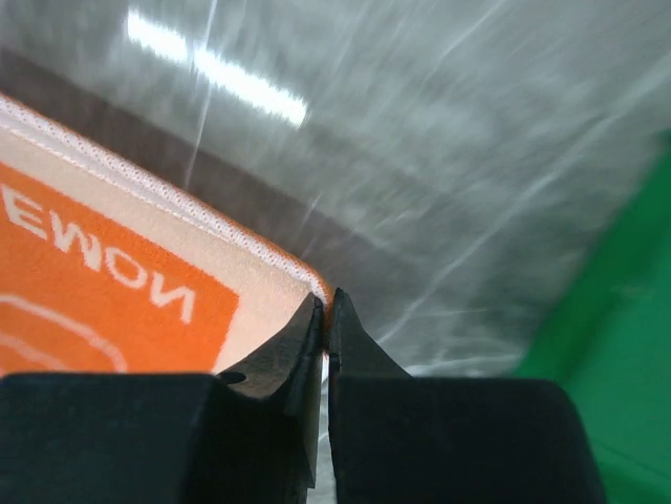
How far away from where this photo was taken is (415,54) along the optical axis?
0.621ft

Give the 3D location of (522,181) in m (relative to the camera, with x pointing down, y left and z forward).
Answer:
(-0.034, -0.087, 0.201)

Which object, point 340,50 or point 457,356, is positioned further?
point 457,356

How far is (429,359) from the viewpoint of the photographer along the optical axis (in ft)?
0.745

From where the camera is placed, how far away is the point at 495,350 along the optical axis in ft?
0.733

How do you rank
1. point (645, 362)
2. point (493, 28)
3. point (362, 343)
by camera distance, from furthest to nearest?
point (645, 362) > point (493, 28) > point (362, 343)

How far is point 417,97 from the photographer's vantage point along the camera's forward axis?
194mm

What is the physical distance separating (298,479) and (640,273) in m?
0.211

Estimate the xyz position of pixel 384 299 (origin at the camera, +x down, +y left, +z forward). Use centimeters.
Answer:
(2.7, -2.1, 22.0)

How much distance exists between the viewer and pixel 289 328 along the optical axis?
0.107m

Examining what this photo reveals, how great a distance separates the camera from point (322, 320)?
0.380 ft

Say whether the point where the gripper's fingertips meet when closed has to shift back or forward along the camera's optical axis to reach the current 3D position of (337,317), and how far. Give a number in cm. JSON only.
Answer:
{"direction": "back", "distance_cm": 3.5}

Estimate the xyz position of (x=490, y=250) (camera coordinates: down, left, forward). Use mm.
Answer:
(0, -75, 210)

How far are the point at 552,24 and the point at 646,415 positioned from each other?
0.690ft

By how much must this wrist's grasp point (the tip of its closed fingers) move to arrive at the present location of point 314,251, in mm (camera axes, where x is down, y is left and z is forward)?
(-18, 10, 66)

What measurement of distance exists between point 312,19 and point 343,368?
0.553ft

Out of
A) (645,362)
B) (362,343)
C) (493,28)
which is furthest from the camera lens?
(645,362)

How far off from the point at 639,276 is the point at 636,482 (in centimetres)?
12.6

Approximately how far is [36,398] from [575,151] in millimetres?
220

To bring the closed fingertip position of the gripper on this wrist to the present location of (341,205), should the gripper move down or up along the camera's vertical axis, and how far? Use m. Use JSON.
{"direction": "up", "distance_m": 0.041}

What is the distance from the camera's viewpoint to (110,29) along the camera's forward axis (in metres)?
0.194

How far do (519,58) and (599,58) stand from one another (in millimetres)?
36

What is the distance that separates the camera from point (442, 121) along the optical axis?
0.196 meters

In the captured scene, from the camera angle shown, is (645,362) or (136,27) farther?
(645,362)

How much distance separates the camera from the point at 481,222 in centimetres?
20.7

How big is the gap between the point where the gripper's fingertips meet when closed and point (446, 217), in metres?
0.088
